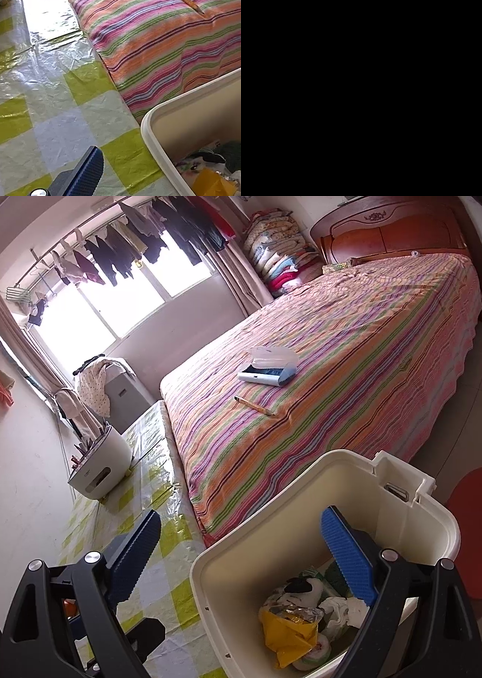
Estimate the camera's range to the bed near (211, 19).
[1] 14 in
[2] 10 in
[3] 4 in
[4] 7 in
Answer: [1] 14 in
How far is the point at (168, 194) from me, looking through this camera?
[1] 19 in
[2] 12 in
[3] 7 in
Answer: [3] 7 in
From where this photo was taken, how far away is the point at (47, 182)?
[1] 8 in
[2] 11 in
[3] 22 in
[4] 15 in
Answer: [1] 8 in
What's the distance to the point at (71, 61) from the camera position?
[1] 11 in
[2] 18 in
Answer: [1] 11 in
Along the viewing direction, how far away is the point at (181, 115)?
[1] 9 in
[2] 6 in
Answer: [1] 9 in
